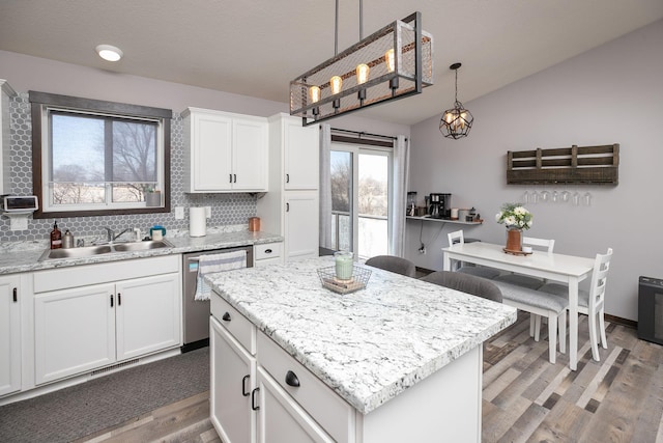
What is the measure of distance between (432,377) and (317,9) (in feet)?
8.20

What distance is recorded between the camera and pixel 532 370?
2.65 m

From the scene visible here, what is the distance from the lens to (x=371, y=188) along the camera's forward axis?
504 cm

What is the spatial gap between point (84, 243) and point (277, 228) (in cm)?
165

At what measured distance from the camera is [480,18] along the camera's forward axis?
112 inches

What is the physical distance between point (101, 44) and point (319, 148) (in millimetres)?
2225

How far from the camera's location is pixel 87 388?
2371mm

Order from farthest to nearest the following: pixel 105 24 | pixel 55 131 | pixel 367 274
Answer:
pixel 55 131, pixel 105 24, pixel 367 274

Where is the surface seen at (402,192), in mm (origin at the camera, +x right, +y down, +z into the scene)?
(1090, -445, 5172)

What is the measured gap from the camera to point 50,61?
262cm

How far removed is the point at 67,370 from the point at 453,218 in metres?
4.49

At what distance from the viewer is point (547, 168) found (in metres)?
3.98

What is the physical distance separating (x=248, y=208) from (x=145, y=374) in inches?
72.5

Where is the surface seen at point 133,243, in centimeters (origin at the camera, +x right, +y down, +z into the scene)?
(-176, 19, 298)

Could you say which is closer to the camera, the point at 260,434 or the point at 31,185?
the point at 260,434

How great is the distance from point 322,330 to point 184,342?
214 cm

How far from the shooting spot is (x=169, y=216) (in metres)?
3.26

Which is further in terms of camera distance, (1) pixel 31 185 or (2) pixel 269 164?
(2) pixel 269 164

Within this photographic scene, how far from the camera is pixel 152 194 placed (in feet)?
10.5

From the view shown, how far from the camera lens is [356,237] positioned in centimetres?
479

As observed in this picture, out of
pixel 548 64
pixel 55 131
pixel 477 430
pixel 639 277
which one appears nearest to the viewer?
pixel 477 430

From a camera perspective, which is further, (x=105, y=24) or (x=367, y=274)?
(x=105, y=24)

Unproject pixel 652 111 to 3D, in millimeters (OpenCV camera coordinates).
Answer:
(3155, -1081, 3314)
